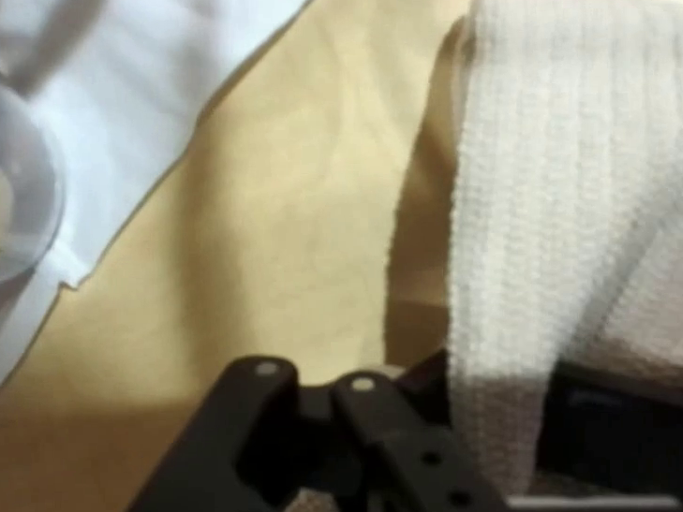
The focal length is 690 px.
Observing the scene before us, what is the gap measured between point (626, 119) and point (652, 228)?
2.2cm

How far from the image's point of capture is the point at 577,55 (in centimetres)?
14.2

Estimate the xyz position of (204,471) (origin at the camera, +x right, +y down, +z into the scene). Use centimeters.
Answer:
(-2.0, 3.1, 9.9)

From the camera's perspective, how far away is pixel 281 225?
169 mm

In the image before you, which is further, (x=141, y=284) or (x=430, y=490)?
(x=141, y=284)

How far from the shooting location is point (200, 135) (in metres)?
0.172

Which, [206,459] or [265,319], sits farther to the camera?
[265,319]

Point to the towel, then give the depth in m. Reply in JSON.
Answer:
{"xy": [641, 182], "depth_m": 0.131}

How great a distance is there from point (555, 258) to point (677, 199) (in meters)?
0.031

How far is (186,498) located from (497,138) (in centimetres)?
8.6

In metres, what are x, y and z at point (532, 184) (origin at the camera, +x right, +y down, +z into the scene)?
(0.037, -0.014, 0.131)

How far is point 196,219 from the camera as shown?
17.1cm

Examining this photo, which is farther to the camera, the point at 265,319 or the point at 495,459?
the point at 265,319

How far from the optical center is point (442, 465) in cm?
9.4

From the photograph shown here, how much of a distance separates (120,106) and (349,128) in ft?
0.182

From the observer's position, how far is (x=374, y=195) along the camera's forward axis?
16.7cm

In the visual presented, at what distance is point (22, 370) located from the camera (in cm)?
17.2

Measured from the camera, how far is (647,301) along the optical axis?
13.5 cm
